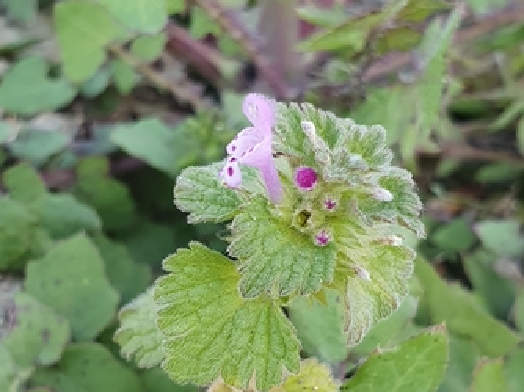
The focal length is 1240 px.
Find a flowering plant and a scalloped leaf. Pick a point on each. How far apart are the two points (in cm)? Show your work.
Flowering plant: at (273, 261), depth ≈ 19.6 cm
Scalloped leaf: at (220, 325), depth ≈ 20.6 cm
Offset across the image ≈ 1.4 cm
Depth offset = 20.6 - 19.6 = 1.0 cm
Straight-line distance = √(offset across the image² + depth offset²) = √(1.4² + 1.0²) = 1.7 cm
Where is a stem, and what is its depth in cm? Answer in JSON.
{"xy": [228, 27], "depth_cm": 32.6}
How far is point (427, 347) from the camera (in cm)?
24.2
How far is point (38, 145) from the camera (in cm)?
31.6
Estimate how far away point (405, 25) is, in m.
0.294
